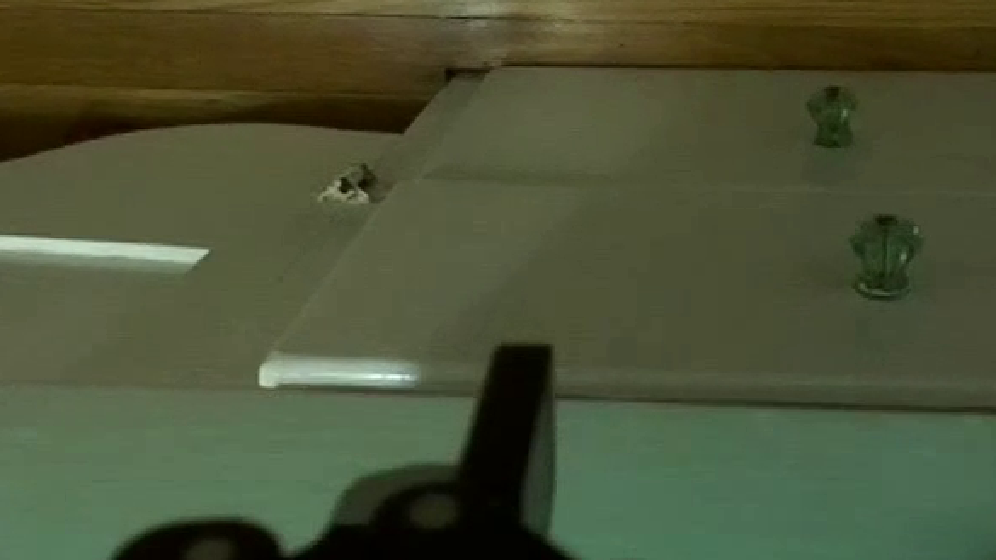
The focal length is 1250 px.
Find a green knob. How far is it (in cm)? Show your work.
Pixel: (889, 237)
Edge pixels: (886, 215), (886, 298)
Size in the image = 298 - 215 = 83 px
Real size ≈ 3.4 cm
Distance from the camera = focal length * real size / size in the image = 1250 * 3.4 / 83 = 51.2 cm
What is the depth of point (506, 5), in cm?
90.2
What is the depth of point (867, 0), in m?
0.882
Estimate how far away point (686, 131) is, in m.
0.735
